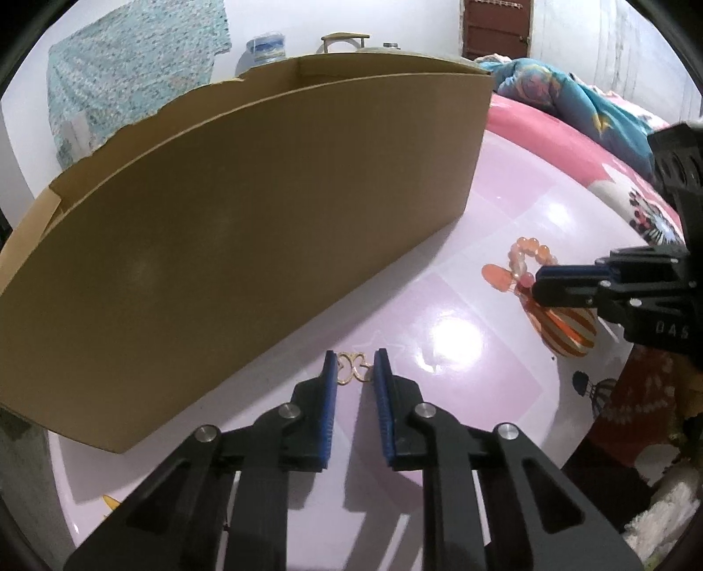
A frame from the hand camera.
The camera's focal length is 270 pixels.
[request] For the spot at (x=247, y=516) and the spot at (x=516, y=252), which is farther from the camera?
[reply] The spot at (x=516, y=252).
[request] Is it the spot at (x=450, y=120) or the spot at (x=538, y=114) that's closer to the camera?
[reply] The spot at (x=450, y=120).
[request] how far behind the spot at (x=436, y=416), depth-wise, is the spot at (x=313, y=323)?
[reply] About 7.1 centimetres.
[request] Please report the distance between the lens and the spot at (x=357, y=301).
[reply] About 14.9 centimetres.
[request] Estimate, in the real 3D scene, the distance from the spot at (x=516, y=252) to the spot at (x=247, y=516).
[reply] About 19.4 centimetres.
